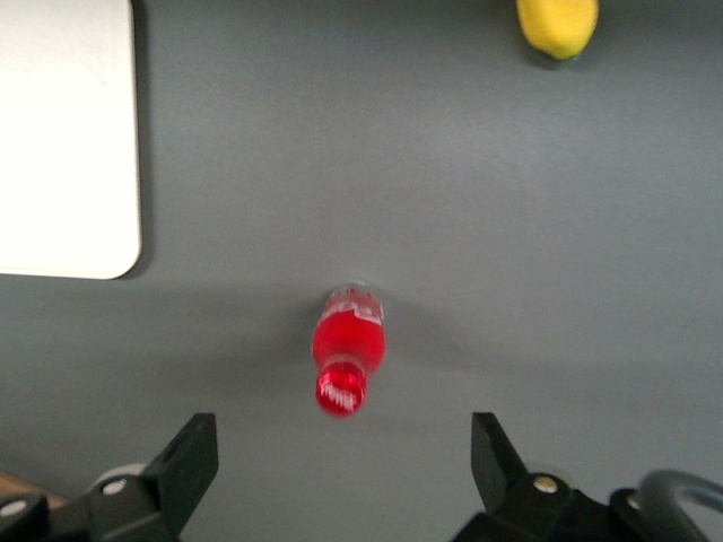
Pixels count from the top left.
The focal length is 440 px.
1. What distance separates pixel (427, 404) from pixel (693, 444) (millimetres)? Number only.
259
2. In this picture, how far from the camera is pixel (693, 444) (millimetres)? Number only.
414
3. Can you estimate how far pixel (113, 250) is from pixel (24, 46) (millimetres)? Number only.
185
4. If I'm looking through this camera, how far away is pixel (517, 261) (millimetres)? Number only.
390
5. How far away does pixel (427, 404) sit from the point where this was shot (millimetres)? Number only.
414
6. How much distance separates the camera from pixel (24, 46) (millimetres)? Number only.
369
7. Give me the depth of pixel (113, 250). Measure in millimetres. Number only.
392
